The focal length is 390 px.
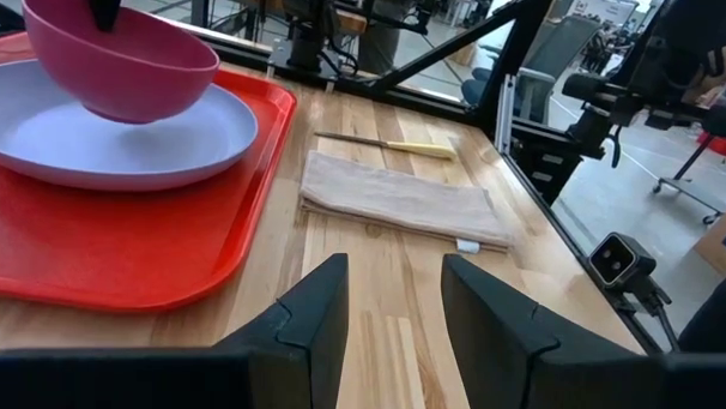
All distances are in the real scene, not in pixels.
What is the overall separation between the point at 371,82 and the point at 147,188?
20.08 inches

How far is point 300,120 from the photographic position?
0.57 meters

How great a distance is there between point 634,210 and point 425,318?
132.40 inches

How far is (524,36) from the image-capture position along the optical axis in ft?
2.23

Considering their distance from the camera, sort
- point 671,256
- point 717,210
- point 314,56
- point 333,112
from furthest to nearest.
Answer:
point 717,210 > point 671,256 > point 314,56 > point 333,112

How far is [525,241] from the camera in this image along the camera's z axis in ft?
1.49

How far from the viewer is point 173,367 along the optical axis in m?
0.03

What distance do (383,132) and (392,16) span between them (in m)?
1.29

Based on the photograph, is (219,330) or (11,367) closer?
(11,367)

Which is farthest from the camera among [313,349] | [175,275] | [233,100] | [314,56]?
[314,56]

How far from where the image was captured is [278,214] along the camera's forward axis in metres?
0.37

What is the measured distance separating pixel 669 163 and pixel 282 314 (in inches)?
220.72

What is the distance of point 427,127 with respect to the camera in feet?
2.26

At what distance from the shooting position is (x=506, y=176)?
0.60 meters

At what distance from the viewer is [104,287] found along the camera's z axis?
0.822ft

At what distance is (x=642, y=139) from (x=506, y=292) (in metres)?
6.23

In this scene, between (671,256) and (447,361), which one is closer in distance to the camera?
(447,361)

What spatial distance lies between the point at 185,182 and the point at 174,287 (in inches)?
3.99

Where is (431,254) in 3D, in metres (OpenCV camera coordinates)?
(0.068, 0.049, 0.381)

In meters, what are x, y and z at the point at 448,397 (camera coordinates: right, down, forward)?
(0.057, 0.128, 0.256)

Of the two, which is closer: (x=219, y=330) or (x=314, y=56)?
(x=219, y=330)

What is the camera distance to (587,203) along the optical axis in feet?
9.32

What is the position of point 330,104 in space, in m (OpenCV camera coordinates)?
(-0.055, -0.168, 0.656)
